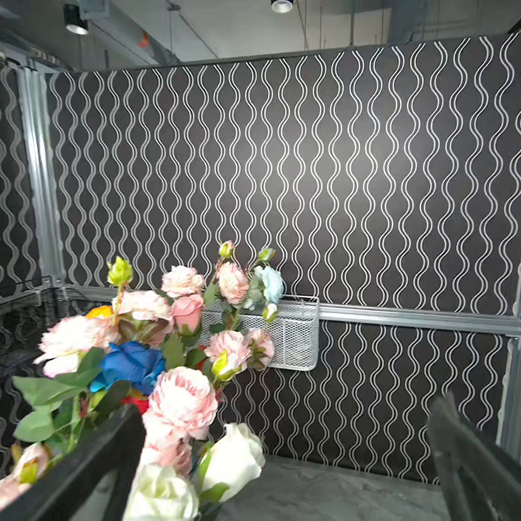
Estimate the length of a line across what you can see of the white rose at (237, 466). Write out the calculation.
Actual span ≈ 4.5 cm
Endpoints: (210, 448), (254, 478)
Span in the image = sqrt((254 - 210)^2 + (478 - 448)^2) = 53 px
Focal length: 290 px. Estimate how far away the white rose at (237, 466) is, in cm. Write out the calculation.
Distance from the camera = focal length * actual span / span in the image = 290 * 4.5 / 53 = 24.6 cm
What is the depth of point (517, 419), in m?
0.633
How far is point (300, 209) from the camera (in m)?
0.707
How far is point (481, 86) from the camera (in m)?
0.585
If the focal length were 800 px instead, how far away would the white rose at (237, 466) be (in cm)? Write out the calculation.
Distance from the camera = focal length * actual span / span in the image = 800 * 4.5 / 53 = 67.9 cm
